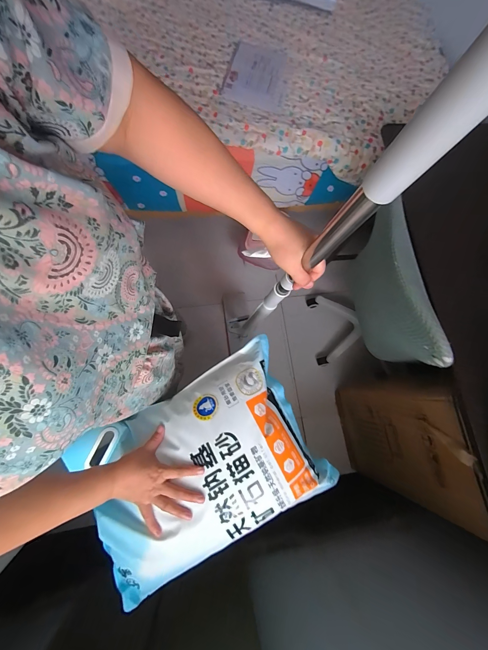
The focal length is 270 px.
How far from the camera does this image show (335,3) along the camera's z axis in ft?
3.629

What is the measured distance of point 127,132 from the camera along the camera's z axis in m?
0.294

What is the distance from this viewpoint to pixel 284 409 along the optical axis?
0.584 m

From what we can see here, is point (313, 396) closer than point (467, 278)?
No

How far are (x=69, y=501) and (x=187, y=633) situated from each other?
636mm

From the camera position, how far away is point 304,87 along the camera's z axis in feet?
3.342

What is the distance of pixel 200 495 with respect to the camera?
1.544ft

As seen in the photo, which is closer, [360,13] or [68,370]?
[68,370]

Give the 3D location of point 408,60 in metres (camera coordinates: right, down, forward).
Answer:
(0.673, -1.079, 1.102)

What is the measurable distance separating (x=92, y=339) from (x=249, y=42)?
138.7cm

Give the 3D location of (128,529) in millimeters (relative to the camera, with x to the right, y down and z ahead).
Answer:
(-204, 362, 477)

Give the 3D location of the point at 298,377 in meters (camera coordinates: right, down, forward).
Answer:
(0.282, 0.270, 1.396)

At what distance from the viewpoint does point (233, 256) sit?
155.6 cm

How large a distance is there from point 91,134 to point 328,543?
1.334 m

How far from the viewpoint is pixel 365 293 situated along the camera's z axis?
1.408m

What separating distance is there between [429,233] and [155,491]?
1.484 meters

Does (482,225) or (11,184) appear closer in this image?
(11,184)

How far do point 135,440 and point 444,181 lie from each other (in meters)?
1.450

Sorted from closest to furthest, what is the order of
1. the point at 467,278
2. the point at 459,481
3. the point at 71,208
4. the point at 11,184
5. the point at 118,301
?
the point at 11,184, the point at 71,208, the point at 118,301, the point at 459,481, the point at 467,278

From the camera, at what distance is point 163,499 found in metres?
0.469

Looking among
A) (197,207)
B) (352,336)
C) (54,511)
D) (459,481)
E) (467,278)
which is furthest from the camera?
(352,336)

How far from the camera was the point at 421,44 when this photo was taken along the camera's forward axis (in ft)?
3.678

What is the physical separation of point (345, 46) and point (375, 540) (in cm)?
194.4
